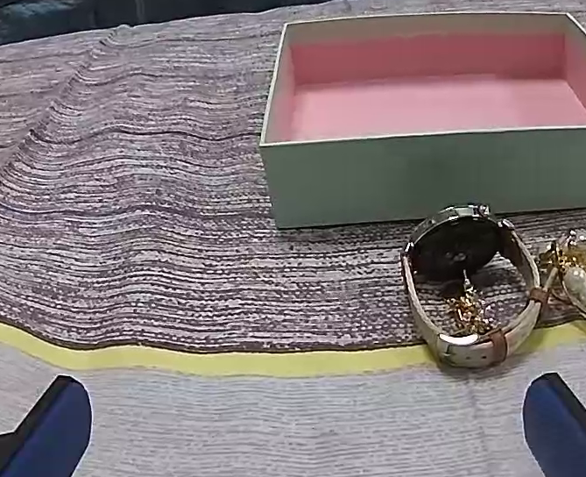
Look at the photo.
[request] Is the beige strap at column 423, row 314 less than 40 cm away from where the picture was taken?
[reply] yes
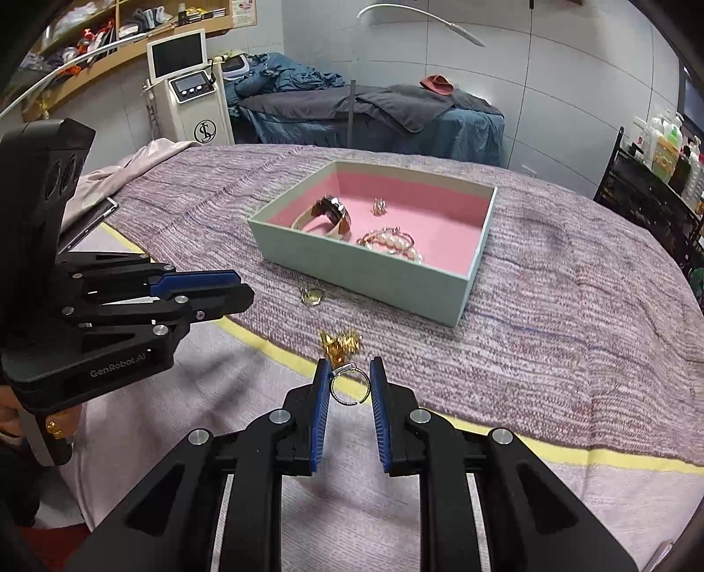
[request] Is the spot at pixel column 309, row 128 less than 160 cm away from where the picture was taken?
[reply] yes
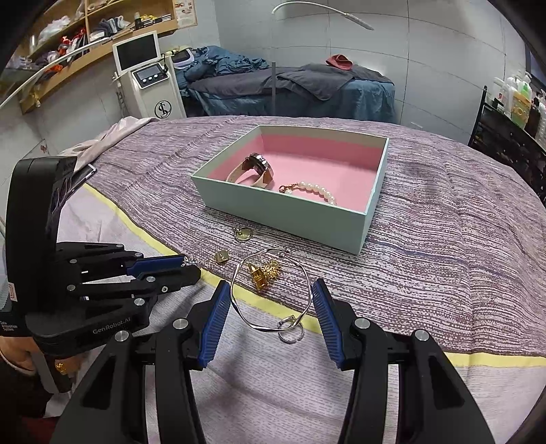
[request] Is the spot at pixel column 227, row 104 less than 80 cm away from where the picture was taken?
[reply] no
